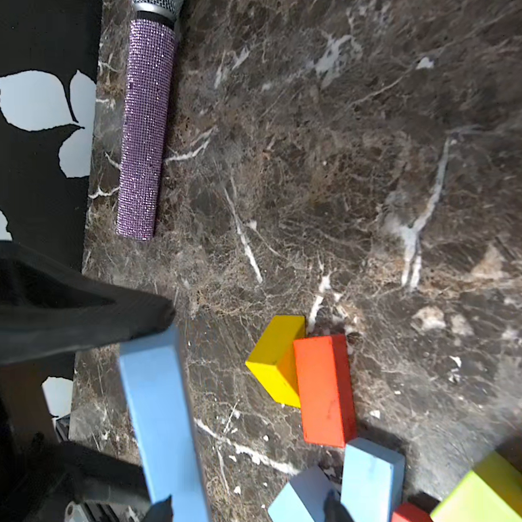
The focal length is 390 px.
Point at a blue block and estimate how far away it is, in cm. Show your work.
Location: (150, 367)
Edge pixels: (138, 446), (194, 436)
Span in the image = √((194 - 138)² + (446 - 436)²) = 57 px
True span ≈ 1.5 cm
Distance = focal length · true span / span in the image = 390 · 1.5 / 57 = 10.3 cm
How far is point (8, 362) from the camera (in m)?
0.10
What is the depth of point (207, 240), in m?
0.34
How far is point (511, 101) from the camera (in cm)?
17.0
